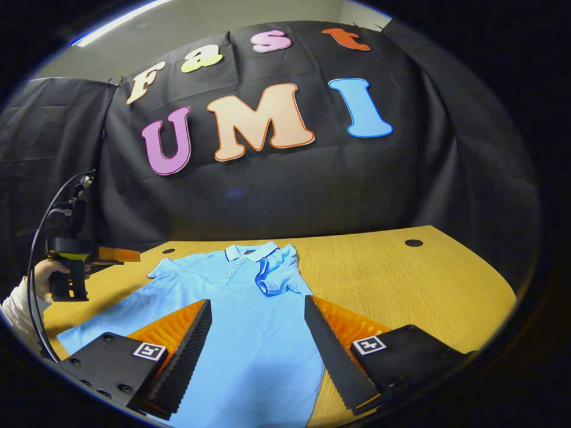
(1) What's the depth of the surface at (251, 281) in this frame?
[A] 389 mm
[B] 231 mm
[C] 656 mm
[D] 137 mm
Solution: [A]
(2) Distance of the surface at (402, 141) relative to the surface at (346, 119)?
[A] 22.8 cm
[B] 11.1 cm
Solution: [A]
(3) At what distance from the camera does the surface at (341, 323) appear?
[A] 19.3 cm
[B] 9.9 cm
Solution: [B]
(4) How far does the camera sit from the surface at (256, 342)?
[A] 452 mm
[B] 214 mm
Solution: [B]
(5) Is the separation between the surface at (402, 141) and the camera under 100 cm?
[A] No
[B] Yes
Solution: [B]
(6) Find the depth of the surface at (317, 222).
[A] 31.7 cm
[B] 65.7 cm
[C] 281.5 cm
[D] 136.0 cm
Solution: [B]
